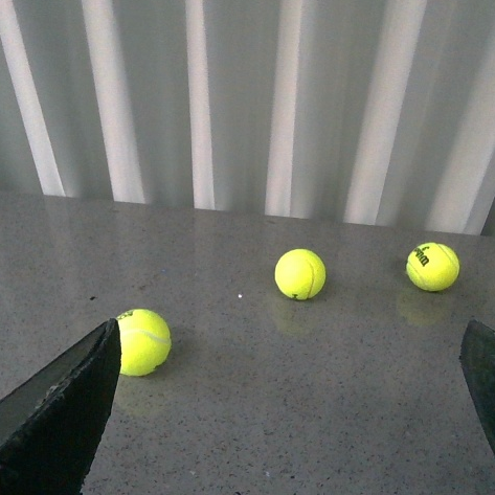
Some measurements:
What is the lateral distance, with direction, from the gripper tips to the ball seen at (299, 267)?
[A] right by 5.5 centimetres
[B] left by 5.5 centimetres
[A] right by 5.5 centimetres
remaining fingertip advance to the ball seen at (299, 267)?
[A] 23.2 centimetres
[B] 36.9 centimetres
[B] 36.9 centimetres
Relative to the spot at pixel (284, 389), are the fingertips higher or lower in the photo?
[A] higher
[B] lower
[A] higher
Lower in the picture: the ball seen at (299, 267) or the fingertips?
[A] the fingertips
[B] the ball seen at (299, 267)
[A] the fingertips
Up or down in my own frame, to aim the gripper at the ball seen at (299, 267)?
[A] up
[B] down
[B] down
